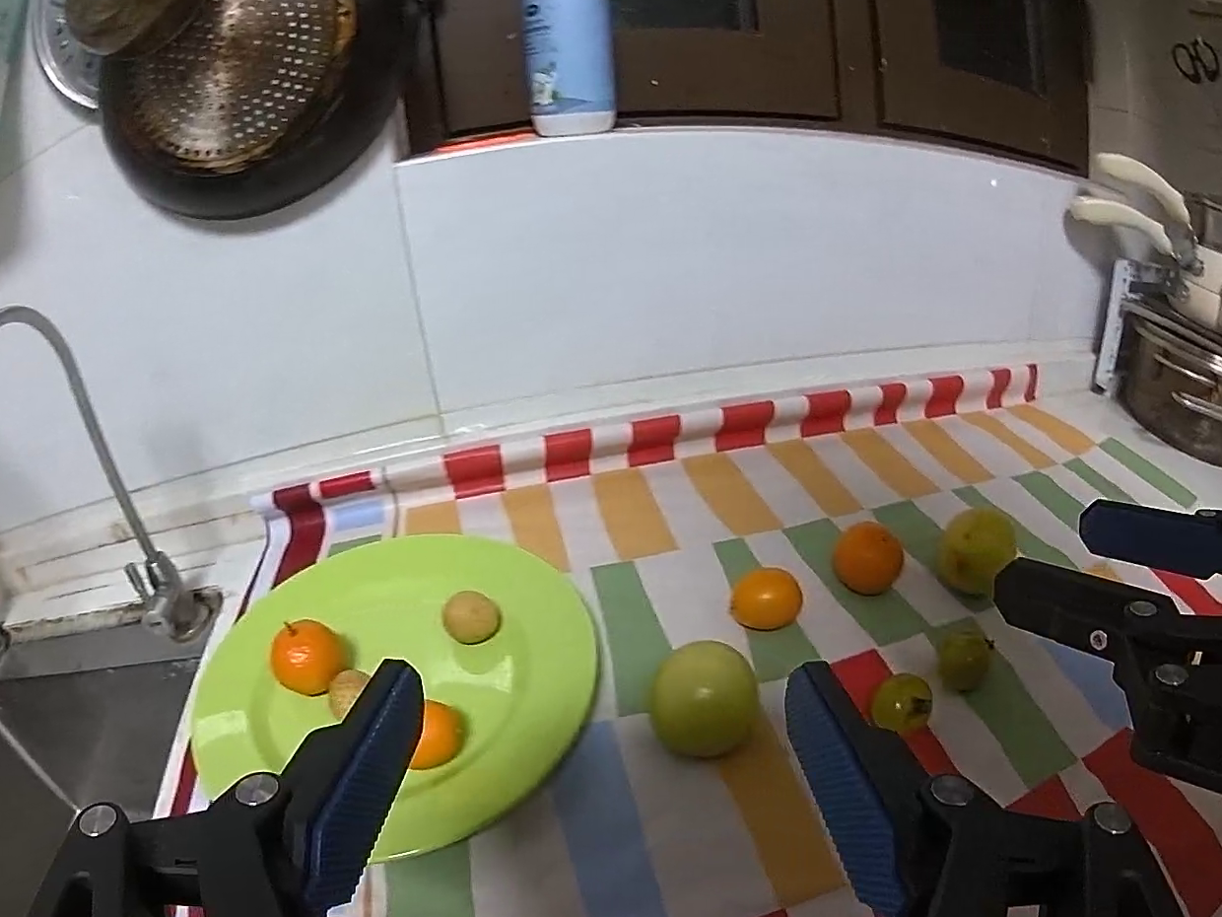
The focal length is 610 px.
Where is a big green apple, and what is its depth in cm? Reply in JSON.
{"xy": [704, 697], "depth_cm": 23.3}
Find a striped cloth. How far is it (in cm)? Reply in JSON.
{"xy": [612, 878], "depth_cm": 20.3}
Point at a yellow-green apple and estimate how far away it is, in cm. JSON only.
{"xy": [975, 549], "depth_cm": 28.8}
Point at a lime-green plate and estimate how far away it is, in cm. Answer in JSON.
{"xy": [513, 631], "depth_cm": 31.5}
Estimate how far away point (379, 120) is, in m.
0.306
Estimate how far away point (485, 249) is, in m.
0.378
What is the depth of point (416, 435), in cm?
43.9
